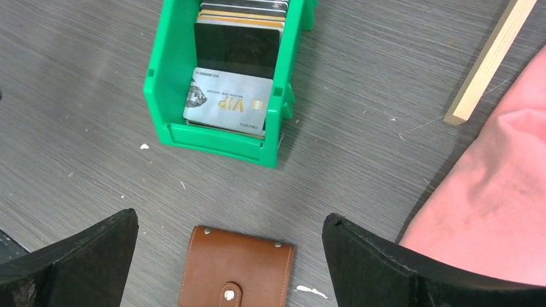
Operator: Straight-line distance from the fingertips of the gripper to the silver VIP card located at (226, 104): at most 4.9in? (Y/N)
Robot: N
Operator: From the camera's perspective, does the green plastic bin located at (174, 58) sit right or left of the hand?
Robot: Left
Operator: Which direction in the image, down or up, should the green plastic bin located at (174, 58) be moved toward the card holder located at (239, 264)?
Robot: Down
